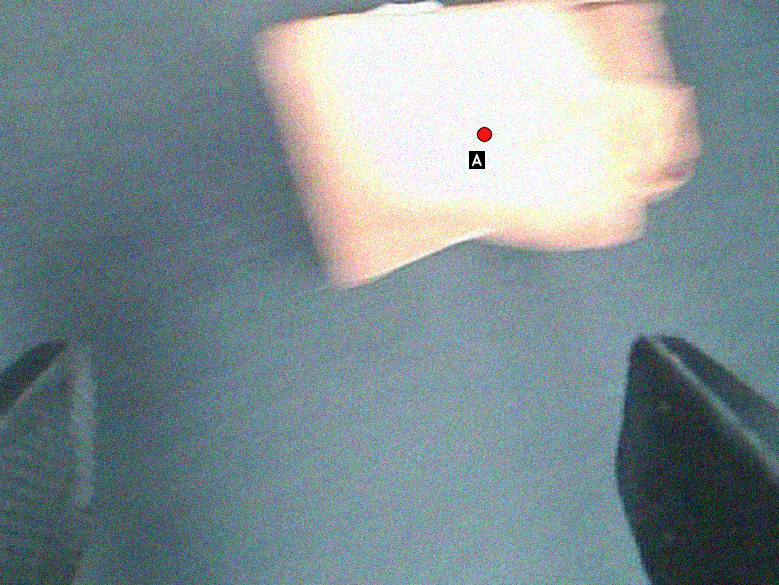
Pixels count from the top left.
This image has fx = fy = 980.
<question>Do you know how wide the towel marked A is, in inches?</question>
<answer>~4.4 inches</answer>
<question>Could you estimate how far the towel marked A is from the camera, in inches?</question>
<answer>~17.9 inches</answer>
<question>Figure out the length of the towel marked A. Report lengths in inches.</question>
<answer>~8.1 inches</answer>
